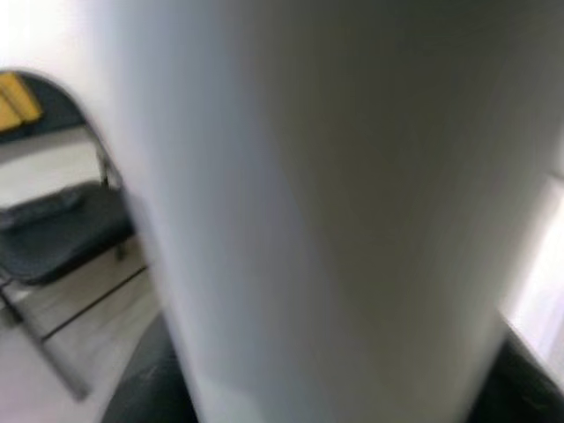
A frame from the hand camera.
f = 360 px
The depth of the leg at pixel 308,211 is 6.9 centimetres.
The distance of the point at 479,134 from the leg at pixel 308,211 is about 3.6 centimetres.
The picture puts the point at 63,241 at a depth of 81.2 centimetres.
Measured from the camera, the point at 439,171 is 6.8 centimetres away.
